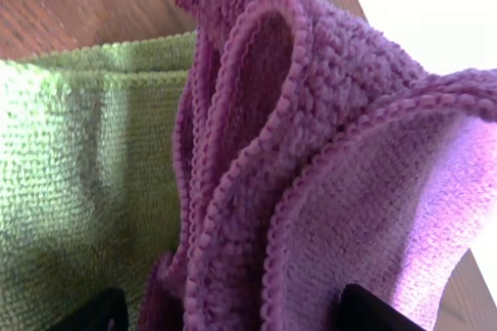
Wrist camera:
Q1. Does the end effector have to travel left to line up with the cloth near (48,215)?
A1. Yes.

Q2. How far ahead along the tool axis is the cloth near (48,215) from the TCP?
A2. 1.0 cm.

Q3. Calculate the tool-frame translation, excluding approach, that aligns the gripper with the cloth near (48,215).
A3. 5.0 cm left, 2.3 cm up.

